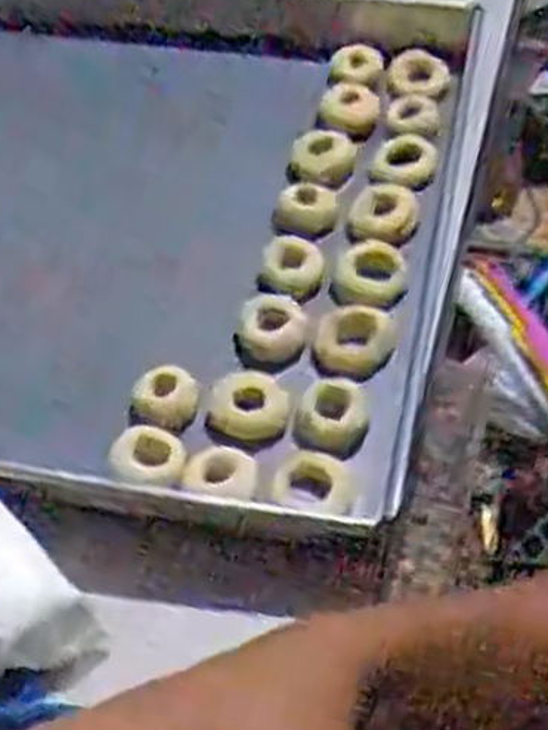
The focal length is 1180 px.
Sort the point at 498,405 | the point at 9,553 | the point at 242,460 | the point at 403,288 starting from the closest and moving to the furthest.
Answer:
the point at 9,553
the point at 242,460
the point at 403,288
the point at 498,405

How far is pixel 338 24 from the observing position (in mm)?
969

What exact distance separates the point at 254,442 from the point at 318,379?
0.058 meters

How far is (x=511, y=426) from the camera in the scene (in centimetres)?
89.2

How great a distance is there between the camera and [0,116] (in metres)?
0.977

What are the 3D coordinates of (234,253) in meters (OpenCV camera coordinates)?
(-0.036, -0.100, 1.092)

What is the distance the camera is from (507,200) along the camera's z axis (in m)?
2.319

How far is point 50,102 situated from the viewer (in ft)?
3.185

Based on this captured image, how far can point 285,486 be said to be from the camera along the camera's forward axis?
66.0cm

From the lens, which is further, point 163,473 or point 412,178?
point 412,178

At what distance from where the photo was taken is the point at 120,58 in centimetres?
94.6

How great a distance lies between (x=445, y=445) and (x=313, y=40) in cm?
36.1

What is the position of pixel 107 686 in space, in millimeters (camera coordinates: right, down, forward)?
(-87, 166, 604)

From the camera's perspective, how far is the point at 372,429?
2.284 ft

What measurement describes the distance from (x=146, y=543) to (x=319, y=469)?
4.19 inches

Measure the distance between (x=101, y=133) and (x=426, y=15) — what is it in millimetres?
276

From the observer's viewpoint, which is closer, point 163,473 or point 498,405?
point 163,473

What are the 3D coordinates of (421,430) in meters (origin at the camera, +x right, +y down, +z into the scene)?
(0.110, 0.049, 0.875)

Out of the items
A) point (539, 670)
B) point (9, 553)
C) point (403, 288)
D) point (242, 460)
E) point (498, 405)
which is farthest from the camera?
point (498, 405)

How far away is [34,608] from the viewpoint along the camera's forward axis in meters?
0.591

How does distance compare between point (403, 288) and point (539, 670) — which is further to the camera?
point (403, 288)

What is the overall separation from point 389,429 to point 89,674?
226 millimetres

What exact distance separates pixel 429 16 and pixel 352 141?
0.565 ft
